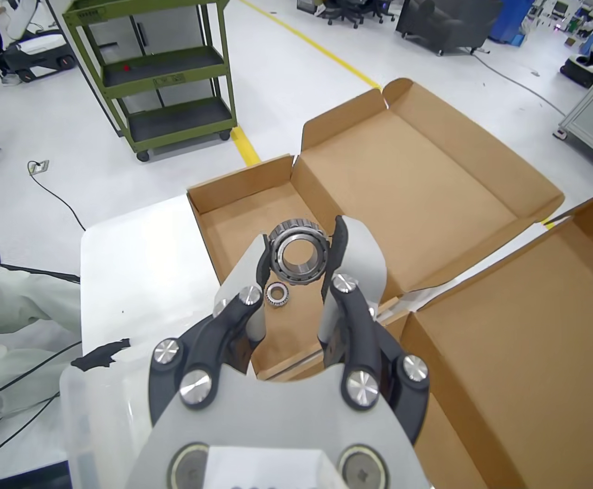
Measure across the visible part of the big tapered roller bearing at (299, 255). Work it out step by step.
Real size ≈ 3.9 cm
Endpoints: (297, 218), (302, 285)
Size in pixels = √((302 - 297)² + (285 - 218)²) = 67 px
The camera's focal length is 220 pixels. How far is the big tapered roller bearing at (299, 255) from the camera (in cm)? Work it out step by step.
Depth = focal length × real size / size in pixels = 220 × 3.9 / 67 = 12.8 cm
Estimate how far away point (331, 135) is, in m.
0.419
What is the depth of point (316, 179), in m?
0.394
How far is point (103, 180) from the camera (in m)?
1.262
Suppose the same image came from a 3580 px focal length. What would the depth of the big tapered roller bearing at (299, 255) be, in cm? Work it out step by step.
Depth = focal length × real size / size in pixels = 3580 × 3.9 / 67 = 208.4 cm
